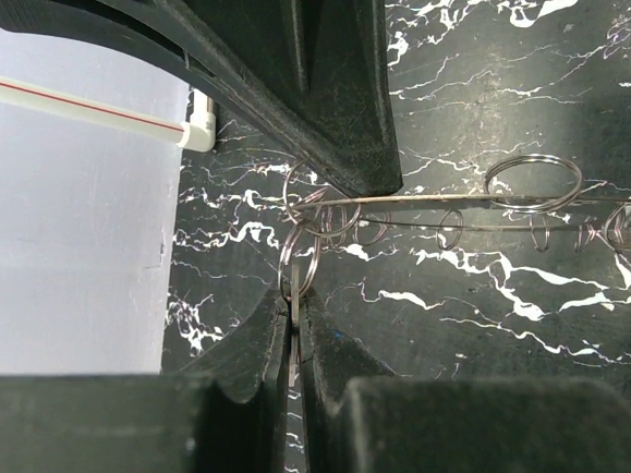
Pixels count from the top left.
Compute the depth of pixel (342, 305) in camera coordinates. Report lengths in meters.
0.454 meters or so.
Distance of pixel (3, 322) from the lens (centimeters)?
It's about 57.8 centimeters away.
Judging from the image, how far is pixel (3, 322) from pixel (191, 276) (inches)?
About 9.4 inches.
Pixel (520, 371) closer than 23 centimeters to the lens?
no
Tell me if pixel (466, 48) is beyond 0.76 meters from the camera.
no
